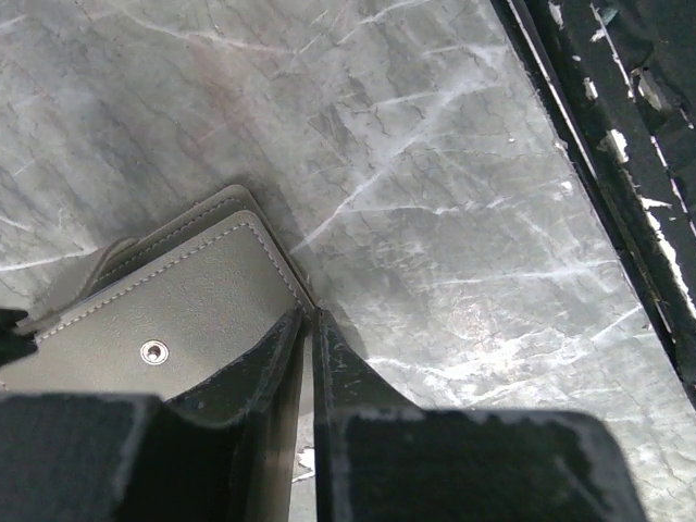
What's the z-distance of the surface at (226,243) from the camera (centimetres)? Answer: Depth: 15.4 cm.
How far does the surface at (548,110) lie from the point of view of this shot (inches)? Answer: Close to 5.4 in.
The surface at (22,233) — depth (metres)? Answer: The surface at (22,233) sits about 0.167 m away.
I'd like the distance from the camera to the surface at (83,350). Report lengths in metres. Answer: The camera is 0.163 m from the surface at (83,350).
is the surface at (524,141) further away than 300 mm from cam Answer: no
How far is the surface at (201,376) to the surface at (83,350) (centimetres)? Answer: That's roughly 4.3 cm.
